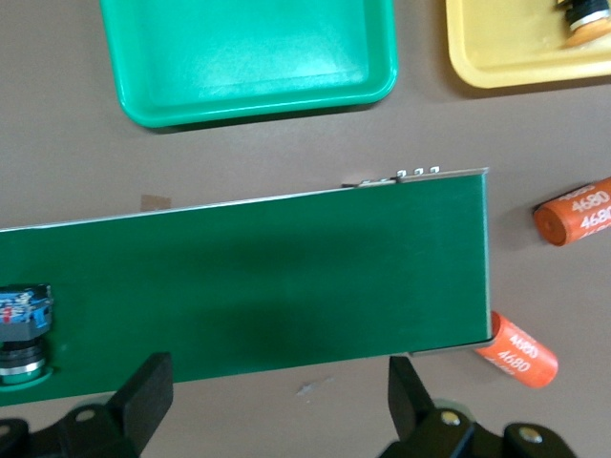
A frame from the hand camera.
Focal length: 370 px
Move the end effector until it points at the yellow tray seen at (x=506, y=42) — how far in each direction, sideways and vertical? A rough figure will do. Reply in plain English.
The end effector points straight at the yellow tray seen at (x=506, y=42) after shifting 207 millimeters right and 220 millimeters up.
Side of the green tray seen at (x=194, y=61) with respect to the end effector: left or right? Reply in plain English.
In the photo, the green tray seen at (x=194, y=61) is found to the left of the gripper.
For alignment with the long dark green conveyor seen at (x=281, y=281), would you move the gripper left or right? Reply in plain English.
Horizontally, the long dark green conveyor is offset from the gripper to the left.
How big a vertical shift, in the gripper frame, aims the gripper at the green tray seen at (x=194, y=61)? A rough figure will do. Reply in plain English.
The gripper's vertical error to the green tray seen at (x=194, y=61), expressed in its own frame, is 197 millimeters up.
